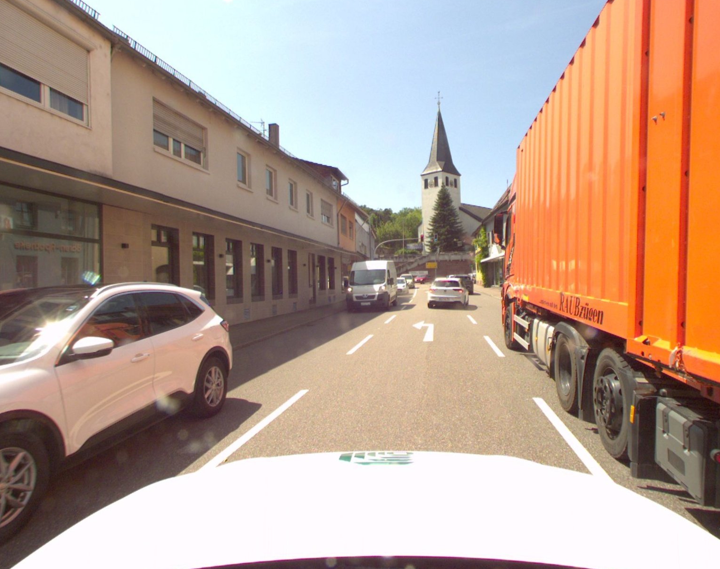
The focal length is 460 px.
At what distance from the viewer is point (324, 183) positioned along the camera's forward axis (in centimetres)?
2504

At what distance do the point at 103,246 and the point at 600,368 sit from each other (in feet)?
31.9

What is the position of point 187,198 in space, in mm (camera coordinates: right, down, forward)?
(-4874, -2412, 13047)

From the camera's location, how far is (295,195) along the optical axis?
22.1 metres

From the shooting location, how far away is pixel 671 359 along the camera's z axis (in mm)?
2355

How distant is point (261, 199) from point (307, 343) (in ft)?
27.4

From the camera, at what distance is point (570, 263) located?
5.01 m

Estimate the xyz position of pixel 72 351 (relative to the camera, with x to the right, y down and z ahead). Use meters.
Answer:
(-2.25, 0.52, 3.66)

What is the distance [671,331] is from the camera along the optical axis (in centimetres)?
243

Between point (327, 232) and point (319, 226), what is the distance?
63.5 inches

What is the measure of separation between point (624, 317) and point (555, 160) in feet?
11.0

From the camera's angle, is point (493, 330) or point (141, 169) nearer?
point (141, 169)

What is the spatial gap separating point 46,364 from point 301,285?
61.8 ft

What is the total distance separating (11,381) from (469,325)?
1252 cm

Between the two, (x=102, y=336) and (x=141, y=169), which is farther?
(x=141, y=169)

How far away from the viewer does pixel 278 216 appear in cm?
1961

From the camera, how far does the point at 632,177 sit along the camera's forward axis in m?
2.75

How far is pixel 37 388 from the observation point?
3190 millimetres

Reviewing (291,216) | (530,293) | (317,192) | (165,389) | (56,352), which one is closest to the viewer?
(56,352)

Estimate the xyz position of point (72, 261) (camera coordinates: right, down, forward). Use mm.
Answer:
(-5839, -465, 9425)

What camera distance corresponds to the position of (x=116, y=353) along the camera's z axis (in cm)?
398

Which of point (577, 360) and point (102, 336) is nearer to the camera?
point (102, 336)

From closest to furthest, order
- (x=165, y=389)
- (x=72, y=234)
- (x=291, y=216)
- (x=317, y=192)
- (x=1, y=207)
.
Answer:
(x=165, y=389) < (x=72, y=234) < (x=1, y=207) < (x=291, y=216) < (x=317, y=192)
